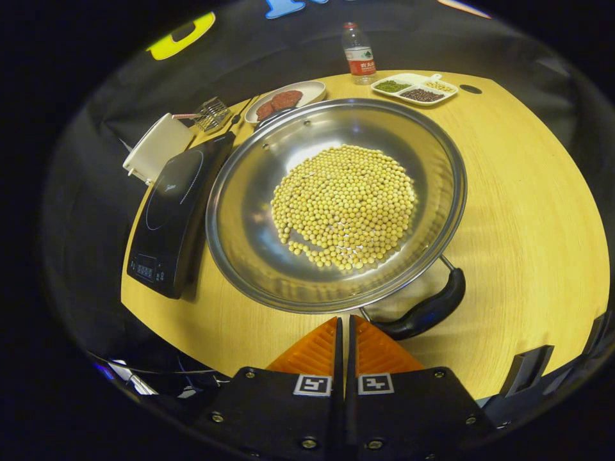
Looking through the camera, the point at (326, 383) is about 60 mm away.
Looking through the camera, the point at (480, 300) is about 134 mm away.
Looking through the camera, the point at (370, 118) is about 211 mm away.
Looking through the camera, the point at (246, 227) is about 234 mm away.
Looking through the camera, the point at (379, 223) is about 194 mm away.
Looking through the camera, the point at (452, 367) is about 116 mm away.
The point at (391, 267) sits 170 mm from the camera.
